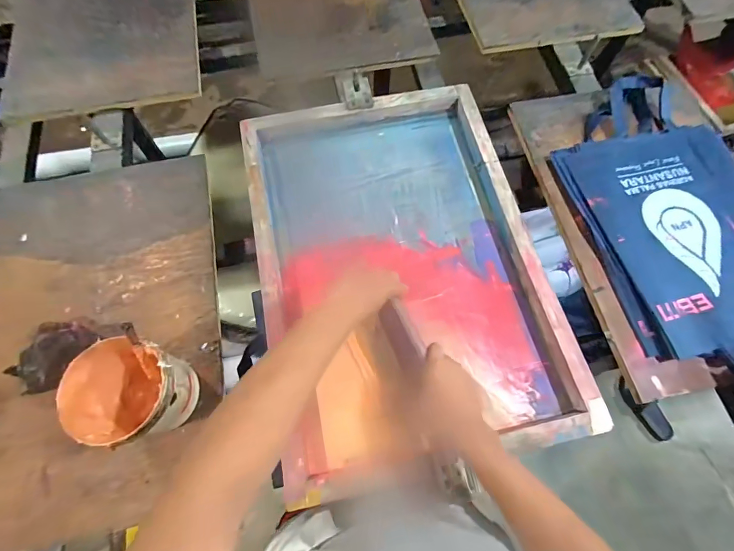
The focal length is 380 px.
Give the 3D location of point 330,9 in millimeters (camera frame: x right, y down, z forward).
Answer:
(-86, -620, 877)

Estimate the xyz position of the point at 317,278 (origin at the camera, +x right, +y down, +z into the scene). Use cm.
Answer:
(-8.6, 0.5, 64.7)

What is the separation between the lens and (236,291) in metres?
1.129

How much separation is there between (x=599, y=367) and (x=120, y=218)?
1.592 metres

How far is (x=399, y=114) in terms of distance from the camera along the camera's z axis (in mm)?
757

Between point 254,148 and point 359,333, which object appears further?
point 254,148

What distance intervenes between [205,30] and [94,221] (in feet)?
5.701

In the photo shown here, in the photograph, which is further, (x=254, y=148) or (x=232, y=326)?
(x=232, y=326)

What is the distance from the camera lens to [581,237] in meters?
0.659

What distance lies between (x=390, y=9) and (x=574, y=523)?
3.416 feet

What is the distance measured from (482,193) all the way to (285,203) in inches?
14.46

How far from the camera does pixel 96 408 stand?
1.627 ft

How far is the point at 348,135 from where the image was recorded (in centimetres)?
74.2

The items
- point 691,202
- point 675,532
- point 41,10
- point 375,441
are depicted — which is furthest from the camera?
point 675,532

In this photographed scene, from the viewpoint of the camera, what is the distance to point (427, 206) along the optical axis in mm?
690

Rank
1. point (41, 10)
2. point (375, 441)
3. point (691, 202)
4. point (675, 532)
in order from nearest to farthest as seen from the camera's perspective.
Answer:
point (375, 441) → point (691, 202) → point (41, 10) → point (675, 532)

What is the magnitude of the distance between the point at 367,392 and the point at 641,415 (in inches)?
51.74

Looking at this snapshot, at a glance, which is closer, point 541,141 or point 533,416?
point 533,416

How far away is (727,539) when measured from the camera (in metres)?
1.298

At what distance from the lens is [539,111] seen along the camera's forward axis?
30.67 inches

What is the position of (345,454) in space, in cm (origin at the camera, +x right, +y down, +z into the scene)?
(-3.1, 26.0, 54.5)

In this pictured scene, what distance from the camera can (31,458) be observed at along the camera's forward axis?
53.2 centimetres

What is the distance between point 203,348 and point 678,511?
1742mm
